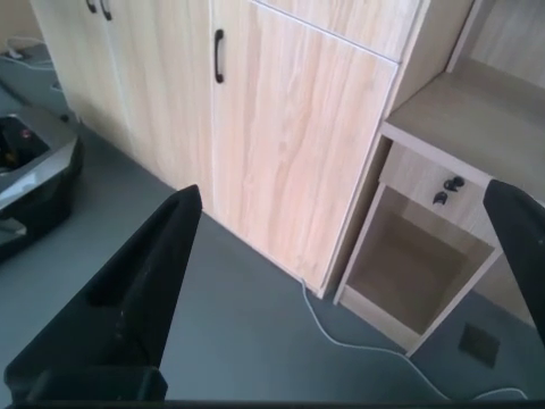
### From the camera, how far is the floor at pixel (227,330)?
about 97.7 cm

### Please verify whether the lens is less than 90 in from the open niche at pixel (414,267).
yes

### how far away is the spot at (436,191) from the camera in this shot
about 63.4 cm

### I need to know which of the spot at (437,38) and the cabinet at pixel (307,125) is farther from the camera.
the cabinet at pixel (307,125)

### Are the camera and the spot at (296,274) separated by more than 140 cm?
no

